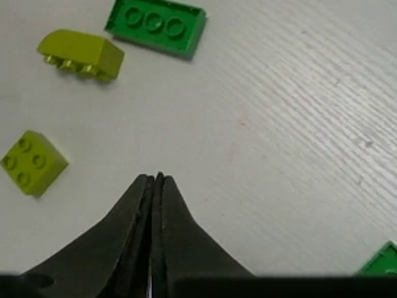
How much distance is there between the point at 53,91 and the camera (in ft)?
1.198

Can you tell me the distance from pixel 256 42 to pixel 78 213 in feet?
0.533

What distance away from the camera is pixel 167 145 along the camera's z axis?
335mm

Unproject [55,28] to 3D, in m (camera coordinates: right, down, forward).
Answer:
(-0.105, -0.089, 0.373)

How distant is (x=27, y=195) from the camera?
1.175 feet

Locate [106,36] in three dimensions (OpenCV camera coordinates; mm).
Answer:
(-65, -80, 360)

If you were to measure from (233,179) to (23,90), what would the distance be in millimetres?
171

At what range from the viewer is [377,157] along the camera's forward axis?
29.9cm

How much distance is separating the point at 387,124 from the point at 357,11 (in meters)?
0.072

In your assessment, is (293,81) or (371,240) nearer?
(371,240)

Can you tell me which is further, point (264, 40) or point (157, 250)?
point (264, 40)

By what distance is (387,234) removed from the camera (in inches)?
11.47

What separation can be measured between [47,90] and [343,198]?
0.703ft

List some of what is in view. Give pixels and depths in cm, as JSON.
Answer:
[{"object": "flat green lego", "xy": [157, 21], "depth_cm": 34.4}, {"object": "yellow-green slope", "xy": [81, 51], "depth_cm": 32.8}, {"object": "yellow-green square", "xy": [33, 164], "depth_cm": 33.5}]

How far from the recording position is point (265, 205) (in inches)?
12.28

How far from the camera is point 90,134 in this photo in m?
0.351

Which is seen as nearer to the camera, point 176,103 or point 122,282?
point 122,282

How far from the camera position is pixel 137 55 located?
35.0cm
